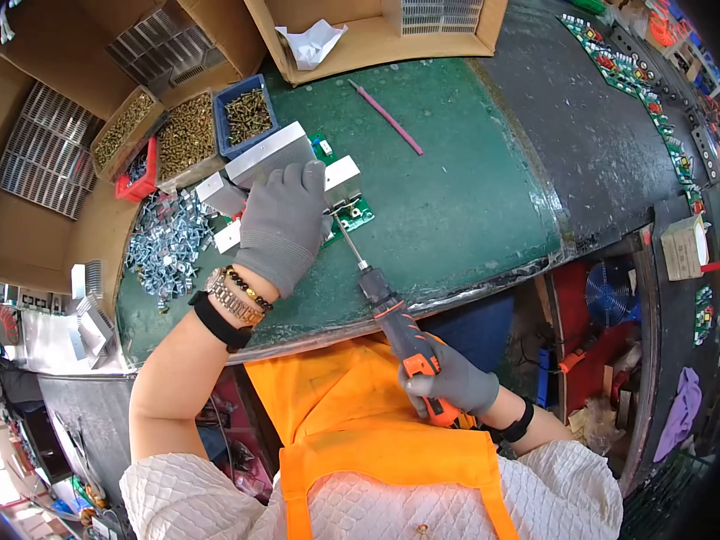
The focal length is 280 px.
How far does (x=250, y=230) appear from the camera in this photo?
261mm

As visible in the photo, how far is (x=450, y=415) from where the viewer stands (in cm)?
29.8

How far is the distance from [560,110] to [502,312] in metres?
0.426

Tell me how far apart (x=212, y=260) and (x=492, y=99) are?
0.541 m

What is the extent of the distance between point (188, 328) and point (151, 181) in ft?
0.991

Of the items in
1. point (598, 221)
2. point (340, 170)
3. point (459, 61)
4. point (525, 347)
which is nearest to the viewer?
point (340, 170)

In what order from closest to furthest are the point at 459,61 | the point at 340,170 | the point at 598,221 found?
the point at 340,170 → the point at 598,221 → the point at 459,61

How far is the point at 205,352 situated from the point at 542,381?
1276 millimetres

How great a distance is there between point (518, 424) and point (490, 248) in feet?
0.834

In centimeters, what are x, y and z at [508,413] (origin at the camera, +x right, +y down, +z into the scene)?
(20.3, 19.4, 29.8)

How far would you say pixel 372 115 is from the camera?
38.3 centimetres

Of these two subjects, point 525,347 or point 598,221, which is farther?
point 525,347

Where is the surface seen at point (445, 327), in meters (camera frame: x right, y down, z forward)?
(0.165, 0.111, 0.509)

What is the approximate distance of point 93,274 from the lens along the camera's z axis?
14.21 inches

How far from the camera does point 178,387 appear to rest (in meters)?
0.208

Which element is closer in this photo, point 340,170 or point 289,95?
point 340,170

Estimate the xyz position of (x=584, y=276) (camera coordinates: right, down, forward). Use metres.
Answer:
(0.746, 0.028, 0.691)

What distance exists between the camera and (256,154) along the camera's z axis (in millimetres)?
291

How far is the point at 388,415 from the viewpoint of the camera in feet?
1.194

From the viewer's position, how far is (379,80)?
0.390m

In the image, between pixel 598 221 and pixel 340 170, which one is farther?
pixel 598 221

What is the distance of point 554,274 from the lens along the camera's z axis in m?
0.746

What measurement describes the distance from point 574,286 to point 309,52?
3.168 ft
